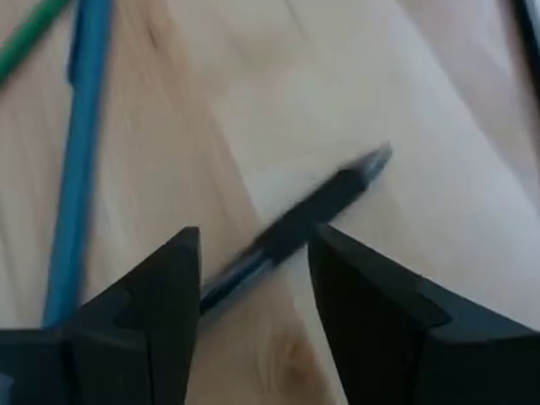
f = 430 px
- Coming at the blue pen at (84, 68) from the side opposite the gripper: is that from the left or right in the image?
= left
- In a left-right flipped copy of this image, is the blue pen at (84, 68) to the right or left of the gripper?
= right
